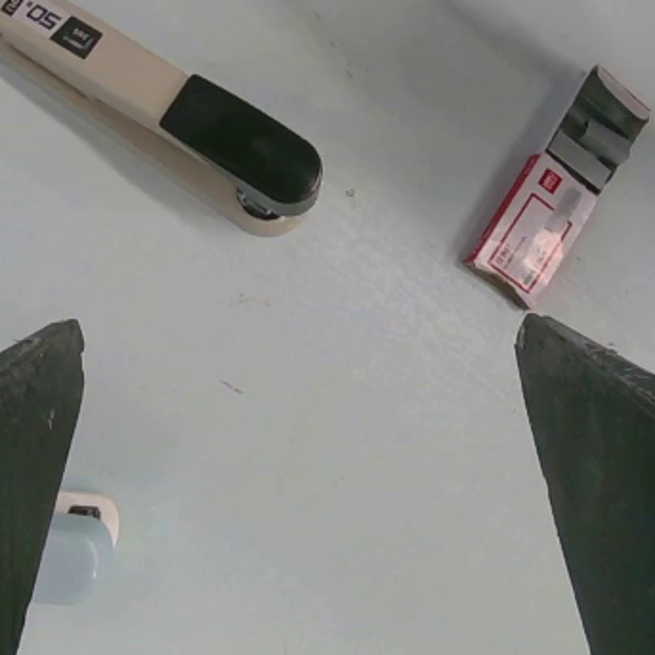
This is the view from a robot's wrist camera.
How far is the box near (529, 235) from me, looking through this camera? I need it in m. 0.363 m.
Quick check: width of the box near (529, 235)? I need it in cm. 4.1 cm.
